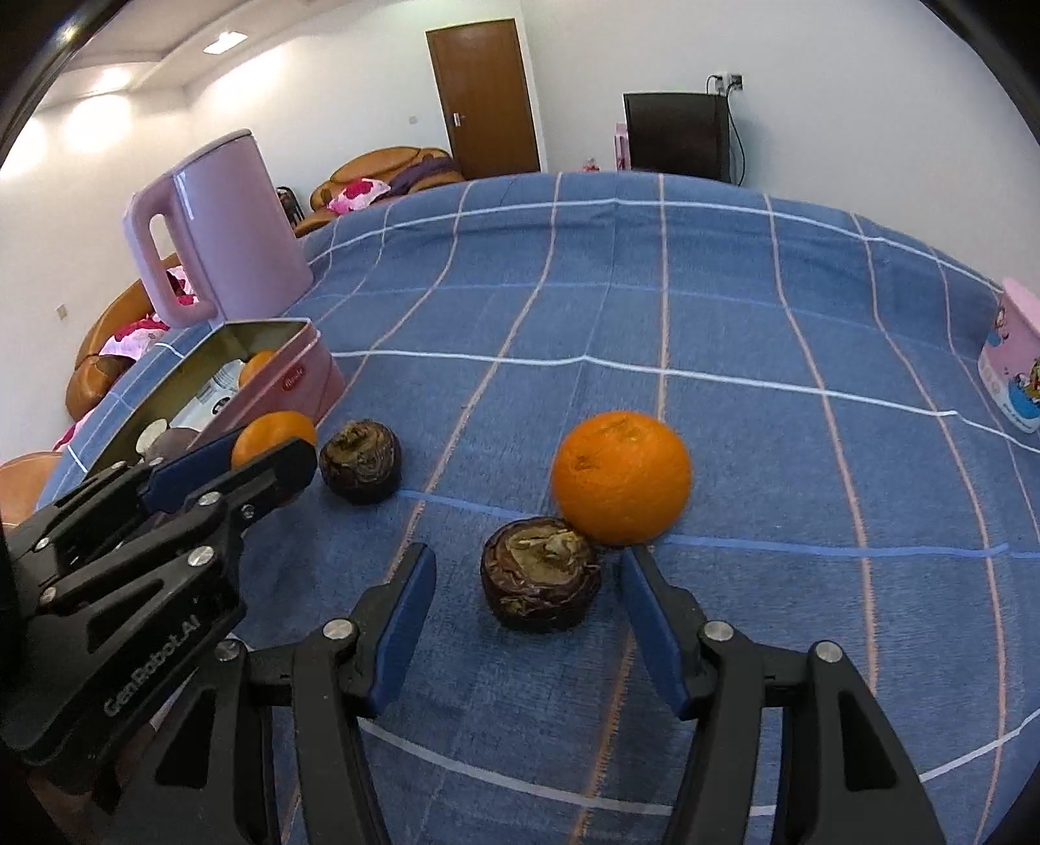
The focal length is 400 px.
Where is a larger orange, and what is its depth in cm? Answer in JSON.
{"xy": [623, 473], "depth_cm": 11.4}
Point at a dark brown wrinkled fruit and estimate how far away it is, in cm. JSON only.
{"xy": [539, 570], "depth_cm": 10.9}
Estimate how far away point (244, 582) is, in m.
0.138
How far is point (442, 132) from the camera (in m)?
2.957
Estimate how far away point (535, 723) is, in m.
0.096
